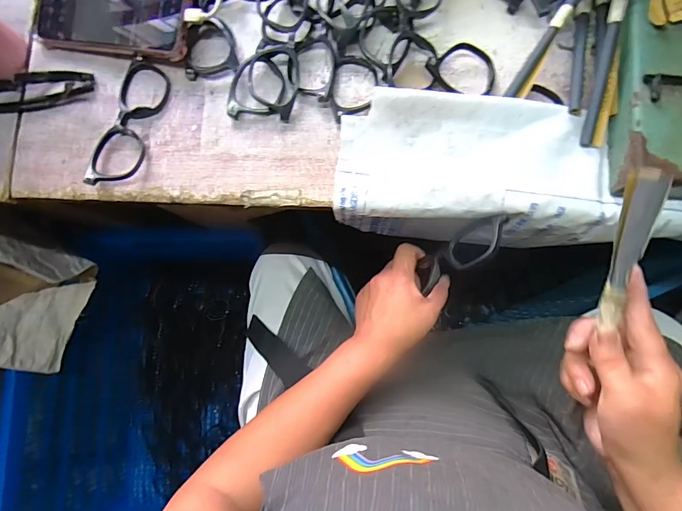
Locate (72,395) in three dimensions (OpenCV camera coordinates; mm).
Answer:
(-556, 289, 841)

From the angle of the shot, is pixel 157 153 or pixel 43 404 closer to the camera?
pixel 157 153

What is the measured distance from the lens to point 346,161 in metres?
0.370

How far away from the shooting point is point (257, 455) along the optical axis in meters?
0.319

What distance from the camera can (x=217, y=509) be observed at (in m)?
0.289

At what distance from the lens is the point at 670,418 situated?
0.881 feet

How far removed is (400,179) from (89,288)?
691 mm

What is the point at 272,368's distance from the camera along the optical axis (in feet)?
1.627

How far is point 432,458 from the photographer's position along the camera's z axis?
9.96 inches

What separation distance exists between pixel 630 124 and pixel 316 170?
0.265m

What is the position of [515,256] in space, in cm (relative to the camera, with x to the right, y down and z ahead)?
(44.0, 0.3, 102.4)

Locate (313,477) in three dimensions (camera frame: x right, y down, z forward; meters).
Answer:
(-0.016, 0.136, 0.248)

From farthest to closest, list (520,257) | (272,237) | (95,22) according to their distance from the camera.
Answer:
(520,257) → (272,237) → (95,22)

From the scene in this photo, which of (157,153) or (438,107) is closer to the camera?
(438,107)

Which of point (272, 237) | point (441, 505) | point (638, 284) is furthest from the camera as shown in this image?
point (272, 237)

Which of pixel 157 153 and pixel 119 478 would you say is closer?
pixel 157 153

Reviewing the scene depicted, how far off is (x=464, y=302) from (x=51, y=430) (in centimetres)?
93.8

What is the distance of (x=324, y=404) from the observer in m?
0.345

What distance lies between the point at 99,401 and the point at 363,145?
3.088 ft

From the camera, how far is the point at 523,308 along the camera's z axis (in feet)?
3.226

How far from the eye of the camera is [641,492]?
0.923ft

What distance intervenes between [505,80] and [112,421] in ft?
3.629

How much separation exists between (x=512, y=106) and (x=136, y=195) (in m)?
0.358
